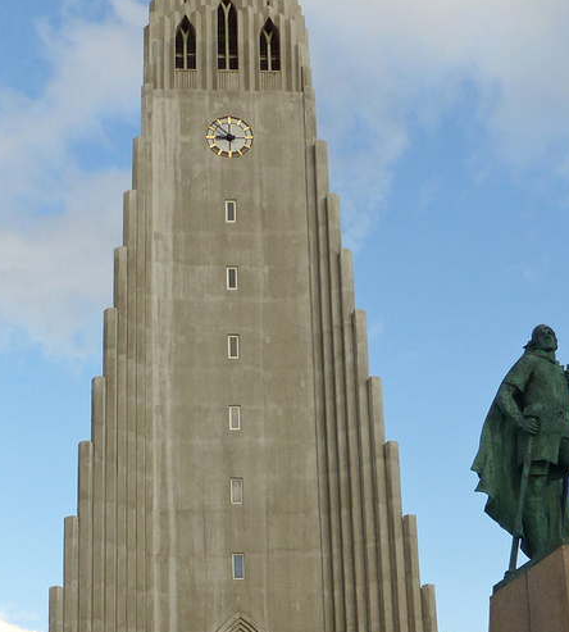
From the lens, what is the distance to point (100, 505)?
36951 mm

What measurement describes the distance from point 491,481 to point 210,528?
2417cm

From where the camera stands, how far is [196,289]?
4069 cm

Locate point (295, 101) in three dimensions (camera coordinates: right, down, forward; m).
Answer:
(0.35, -7.19, 43.75)

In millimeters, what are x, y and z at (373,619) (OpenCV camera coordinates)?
(2499, 8558, 36439)

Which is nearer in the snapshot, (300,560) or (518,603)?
(518,603)

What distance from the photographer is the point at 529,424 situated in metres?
14.0

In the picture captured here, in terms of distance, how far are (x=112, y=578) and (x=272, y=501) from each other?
5303 mm

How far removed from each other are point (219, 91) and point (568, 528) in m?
31.8

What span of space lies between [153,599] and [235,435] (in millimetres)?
5517

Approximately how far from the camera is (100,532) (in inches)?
1445

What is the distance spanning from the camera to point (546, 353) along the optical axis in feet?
47.7

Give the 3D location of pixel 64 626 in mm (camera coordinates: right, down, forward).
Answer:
(-6113, 8634, 35472)

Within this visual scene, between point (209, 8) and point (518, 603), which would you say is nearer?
point (518, 603)

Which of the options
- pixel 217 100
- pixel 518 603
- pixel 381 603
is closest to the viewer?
pixel 518 603

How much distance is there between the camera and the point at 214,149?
140ft

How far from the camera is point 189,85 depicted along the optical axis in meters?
43.6

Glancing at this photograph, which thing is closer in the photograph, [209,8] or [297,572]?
[297,572]

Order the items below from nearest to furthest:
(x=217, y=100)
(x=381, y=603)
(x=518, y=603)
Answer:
(x=518, y=603)
(x=381, y=603)
(x=217, y=100)

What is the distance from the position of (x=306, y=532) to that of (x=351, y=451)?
2.72 meters

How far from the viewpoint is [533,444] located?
14054 mm

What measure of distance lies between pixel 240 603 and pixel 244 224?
1210 cm

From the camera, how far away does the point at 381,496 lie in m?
37.5
